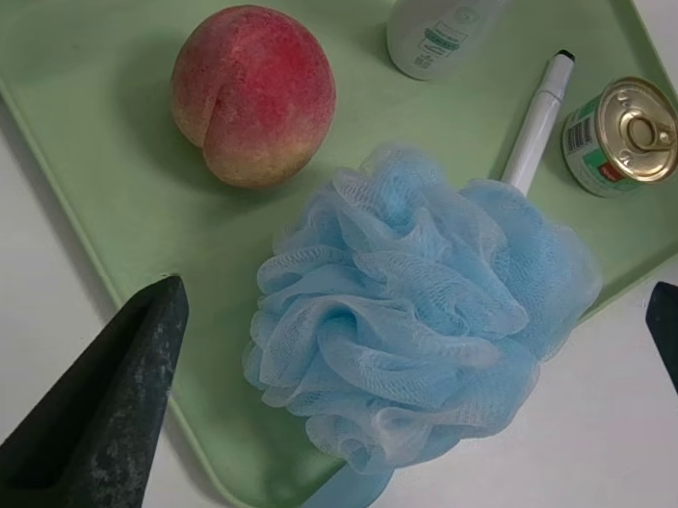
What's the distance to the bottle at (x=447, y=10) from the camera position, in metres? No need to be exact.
0.30 m.

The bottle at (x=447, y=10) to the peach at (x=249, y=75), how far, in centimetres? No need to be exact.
12 cm.

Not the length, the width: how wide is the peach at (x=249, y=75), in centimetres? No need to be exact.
7 cm.

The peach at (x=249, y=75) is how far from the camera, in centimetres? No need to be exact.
24 cm.

